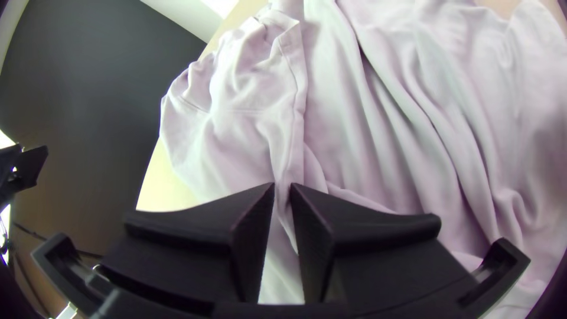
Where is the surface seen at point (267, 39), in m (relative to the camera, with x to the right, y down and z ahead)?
(-0.015, -0.100, 0.195)

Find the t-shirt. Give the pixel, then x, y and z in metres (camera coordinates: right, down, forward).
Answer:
(236,136), at (-0.035, 0.001, 0.154)

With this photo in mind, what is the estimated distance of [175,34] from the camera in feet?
3.624

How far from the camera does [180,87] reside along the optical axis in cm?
22.6

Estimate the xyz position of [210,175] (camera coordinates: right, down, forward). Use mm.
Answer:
(-56, 32, 150)

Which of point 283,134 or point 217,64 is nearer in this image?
point 283,134

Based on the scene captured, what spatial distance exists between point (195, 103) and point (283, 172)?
0.141m

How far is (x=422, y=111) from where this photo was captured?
97 mm

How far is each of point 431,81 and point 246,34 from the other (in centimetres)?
18.2

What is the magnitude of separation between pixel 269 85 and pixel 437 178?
0.452 feet

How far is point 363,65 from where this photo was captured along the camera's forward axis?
133 mm

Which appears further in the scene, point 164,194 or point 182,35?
point 182,35

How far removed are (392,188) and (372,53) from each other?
9.0cm

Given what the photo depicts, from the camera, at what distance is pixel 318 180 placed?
11.5 centimetres

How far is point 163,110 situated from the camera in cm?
21.7

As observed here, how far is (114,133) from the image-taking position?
0.933 m

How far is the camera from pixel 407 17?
0.118 metres
